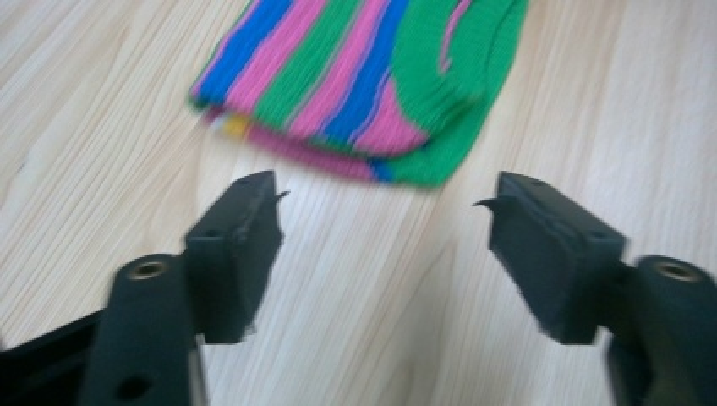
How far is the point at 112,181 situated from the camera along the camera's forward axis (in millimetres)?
187

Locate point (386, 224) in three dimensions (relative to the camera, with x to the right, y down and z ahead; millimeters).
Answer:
(12, 9, 155)

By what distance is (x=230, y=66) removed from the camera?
0.635 ft

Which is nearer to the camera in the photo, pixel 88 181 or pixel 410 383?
pixel 410 383

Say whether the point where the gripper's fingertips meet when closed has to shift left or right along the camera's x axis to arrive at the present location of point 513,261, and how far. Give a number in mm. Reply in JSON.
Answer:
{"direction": "right", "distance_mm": 31}

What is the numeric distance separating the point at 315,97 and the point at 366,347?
116mm

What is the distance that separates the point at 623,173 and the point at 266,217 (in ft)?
0.47

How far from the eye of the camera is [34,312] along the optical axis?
166 mm

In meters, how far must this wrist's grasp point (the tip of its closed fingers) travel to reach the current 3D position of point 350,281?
0.05

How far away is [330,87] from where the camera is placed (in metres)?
0.18

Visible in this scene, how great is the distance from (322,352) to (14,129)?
223 mm

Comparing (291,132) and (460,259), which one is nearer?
(460,259)

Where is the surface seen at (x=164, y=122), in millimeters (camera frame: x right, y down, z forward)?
(-105, -44, 197)

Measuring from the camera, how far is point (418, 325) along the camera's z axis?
0.455 feet

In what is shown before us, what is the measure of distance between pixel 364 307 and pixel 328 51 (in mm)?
128

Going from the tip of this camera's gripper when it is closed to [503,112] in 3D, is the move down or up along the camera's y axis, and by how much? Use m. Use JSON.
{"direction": "up", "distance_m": 0.044}

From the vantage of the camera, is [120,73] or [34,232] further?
[120,73]

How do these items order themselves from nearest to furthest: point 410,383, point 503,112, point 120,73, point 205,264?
point 205,264
point 410,383
point 503,112
point 120,73

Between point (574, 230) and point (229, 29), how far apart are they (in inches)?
8.38

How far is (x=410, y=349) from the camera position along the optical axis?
136 millimetres

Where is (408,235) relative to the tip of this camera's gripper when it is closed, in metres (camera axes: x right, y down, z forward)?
(0.011, 0.012, 0.041)

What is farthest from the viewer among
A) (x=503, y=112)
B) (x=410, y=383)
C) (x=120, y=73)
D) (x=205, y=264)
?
(x=120, y=73)

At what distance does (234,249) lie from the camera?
2.91 inches

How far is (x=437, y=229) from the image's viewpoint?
0.497 feet

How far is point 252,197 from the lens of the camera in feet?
0.30

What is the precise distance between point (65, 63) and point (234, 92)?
13.0cm

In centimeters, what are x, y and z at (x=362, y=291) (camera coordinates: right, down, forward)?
(0.2, 3.5, 14.6)
